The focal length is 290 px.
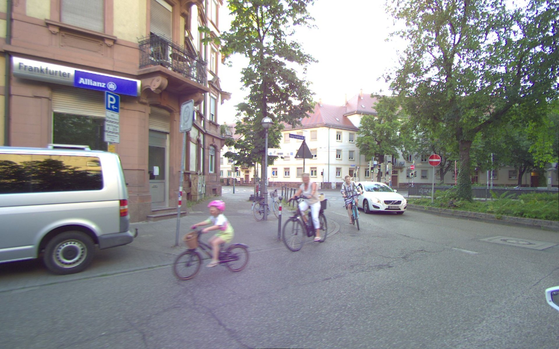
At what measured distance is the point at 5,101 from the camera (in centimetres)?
749

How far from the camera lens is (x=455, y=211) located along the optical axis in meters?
12.7

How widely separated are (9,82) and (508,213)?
53.8ft

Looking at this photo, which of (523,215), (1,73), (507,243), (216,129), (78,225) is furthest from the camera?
(216,129)

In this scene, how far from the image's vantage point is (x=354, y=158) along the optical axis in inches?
2037

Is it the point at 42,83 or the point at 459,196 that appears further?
the point at 459,196

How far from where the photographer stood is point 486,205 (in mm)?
12066

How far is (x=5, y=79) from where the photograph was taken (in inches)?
293

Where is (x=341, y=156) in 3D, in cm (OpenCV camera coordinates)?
(1051, -349, 5017)

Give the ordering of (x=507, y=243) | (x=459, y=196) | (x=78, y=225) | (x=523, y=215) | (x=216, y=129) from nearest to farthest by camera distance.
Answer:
(x=78, y=225) < (x=507, y=243) < (x=523, y=215) < (x=459, y=196) < (x=216, y=129)

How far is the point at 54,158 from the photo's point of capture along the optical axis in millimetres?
4605

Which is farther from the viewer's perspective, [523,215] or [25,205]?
[523,215]

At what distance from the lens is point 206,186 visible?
20.6m

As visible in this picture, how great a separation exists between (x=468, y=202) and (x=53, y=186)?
1542 cm

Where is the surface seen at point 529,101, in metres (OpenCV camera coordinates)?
(11.28, -3.30, 13.05)

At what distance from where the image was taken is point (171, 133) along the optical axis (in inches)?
417

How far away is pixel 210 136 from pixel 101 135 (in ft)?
50.5

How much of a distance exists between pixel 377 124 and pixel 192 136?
34.0 metres

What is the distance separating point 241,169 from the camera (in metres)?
65.4

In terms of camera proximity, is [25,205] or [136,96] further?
[136,96]

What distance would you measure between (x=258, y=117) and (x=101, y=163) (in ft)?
24.8

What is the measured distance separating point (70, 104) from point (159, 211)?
3.99 metres

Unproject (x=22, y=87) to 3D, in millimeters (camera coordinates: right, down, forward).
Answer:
(-6875, -2272, 7601)
